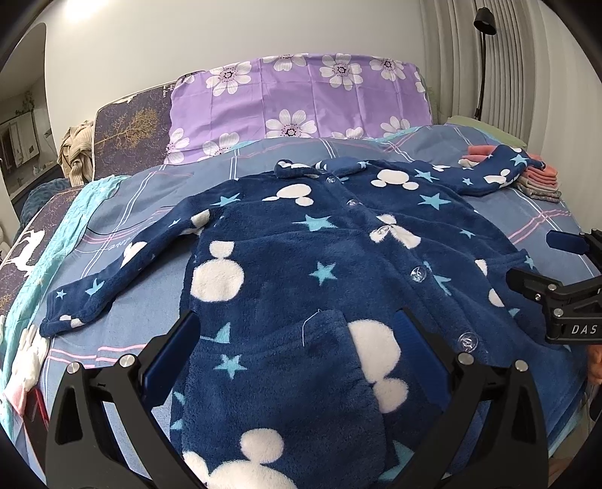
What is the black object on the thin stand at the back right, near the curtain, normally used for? Giving light
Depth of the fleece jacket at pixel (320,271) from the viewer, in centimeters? 22.7 centimeters
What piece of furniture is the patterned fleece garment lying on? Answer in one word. Bed
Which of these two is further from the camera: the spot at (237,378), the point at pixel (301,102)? the point at pixel (301,102)
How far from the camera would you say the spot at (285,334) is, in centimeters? 17.3 centimeters
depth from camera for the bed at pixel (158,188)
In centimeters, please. 59.1 centimeters
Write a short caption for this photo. Gripper above a fleece garment laid out
